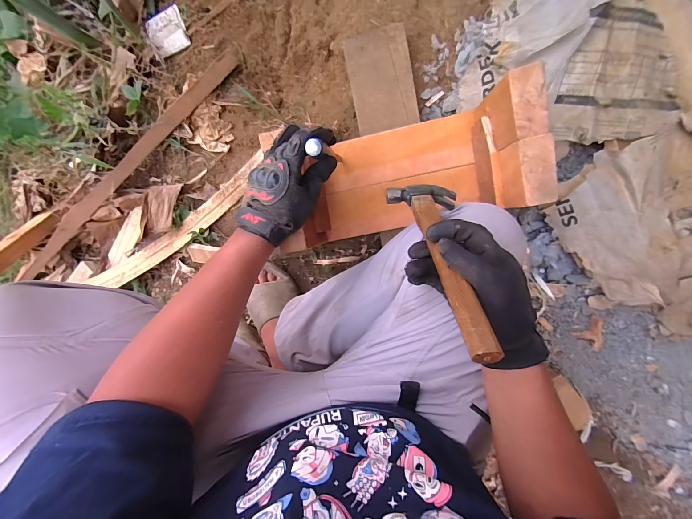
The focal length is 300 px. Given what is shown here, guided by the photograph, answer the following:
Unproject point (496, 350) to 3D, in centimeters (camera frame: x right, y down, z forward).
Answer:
(12.1, 7.3, 24.0)

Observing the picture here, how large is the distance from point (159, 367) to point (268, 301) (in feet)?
1.17

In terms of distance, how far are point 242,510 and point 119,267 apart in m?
0.75

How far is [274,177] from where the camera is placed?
0.36m

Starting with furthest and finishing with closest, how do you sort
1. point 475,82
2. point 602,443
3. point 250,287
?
1. point 602,443
2. point 475,82
3. point 250,287

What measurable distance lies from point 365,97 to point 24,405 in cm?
63.3

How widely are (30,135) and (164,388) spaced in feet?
3.46

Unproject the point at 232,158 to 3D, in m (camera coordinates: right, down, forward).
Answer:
(-0.295, -0.263, 0.770)

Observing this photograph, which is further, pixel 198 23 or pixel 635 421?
pixel 198 23

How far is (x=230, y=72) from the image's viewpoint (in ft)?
2.48

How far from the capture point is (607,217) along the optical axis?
502 millimetres

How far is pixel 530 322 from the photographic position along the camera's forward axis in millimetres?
301

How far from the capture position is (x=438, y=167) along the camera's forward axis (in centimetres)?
56.1

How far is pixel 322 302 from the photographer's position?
1.863 feet

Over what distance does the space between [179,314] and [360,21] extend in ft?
2.12

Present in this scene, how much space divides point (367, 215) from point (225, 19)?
2.418 ft

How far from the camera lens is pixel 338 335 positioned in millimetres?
525

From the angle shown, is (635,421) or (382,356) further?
(635,421)

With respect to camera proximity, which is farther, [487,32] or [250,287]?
[487,32]

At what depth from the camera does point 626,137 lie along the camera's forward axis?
19.07 inches

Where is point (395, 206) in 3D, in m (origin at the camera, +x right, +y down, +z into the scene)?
(0.096, -0.104, 0.582)

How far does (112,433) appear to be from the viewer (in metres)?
0.23

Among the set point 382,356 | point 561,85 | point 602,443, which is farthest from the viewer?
point 602,443
